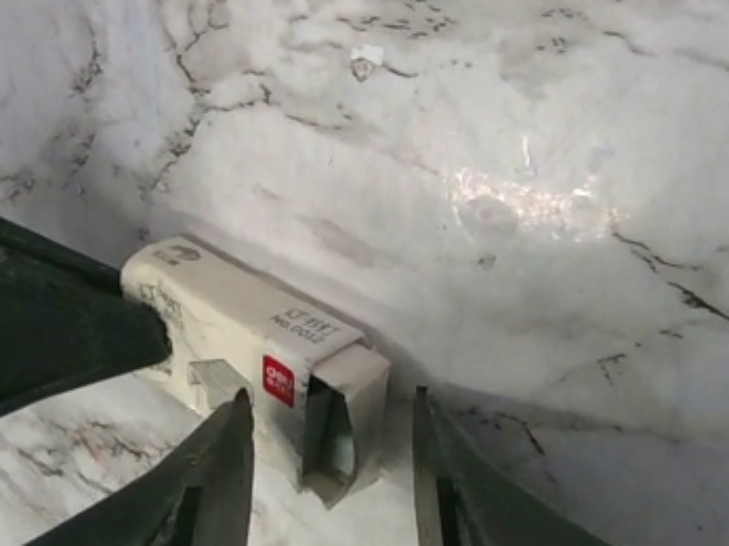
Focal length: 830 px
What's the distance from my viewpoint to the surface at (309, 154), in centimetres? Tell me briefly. Around 15.3 centimetres.
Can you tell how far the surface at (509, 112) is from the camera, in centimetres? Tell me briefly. 12.3 centimetres or so.
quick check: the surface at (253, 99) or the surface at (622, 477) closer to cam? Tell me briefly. The surface at (622, 477) is closest.
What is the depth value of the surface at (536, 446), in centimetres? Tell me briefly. Close to 13.6 centimetres.
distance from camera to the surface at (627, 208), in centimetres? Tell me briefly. Depth: 11.5 centimetres.
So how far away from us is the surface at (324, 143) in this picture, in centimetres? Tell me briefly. Around 14.9 centimetres.
